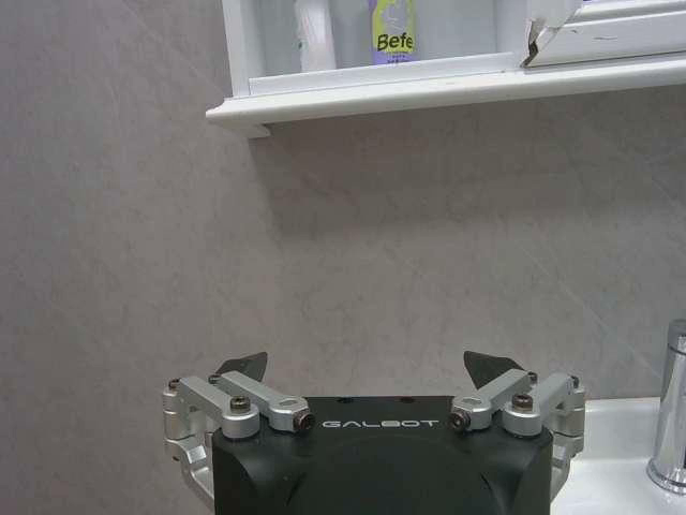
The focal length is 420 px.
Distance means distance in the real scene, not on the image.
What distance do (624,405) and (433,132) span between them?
0.42 m

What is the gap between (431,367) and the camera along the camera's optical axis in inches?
21.85

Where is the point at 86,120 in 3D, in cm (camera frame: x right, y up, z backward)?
(-32.8, 18.1, -53.2)

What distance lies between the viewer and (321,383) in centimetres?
57.0

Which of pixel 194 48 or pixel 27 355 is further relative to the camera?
pixel 27 355

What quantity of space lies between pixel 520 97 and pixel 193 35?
38.4 cm

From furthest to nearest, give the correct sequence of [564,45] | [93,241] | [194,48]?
[93,241] → [194,48] → [564,45]

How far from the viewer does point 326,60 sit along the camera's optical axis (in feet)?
1.42

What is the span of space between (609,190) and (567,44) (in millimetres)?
205

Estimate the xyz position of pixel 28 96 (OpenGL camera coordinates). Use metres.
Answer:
(-0.402, 0.213, -0.533)

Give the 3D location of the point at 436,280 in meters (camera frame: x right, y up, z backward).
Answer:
(0.117, -0.022, -0.534)

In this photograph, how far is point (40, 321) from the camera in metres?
0.58

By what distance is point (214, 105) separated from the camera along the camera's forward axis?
0.52 m

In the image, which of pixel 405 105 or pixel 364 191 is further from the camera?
pixel 364 191

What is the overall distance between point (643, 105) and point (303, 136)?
0.40 meters

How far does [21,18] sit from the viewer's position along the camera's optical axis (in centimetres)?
51.8

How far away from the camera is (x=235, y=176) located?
0.53m

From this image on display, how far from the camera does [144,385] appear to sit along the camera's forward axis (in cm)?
58.9

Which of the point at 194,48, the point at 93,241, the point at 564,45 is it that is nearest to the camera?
the point at 564,45

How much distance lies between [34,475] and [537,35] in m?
0.86

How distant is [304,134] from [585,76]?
300mm

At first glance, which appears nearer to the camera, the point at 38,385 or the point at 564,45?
the point at 564,45

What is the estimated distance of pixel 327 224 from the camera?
532mm
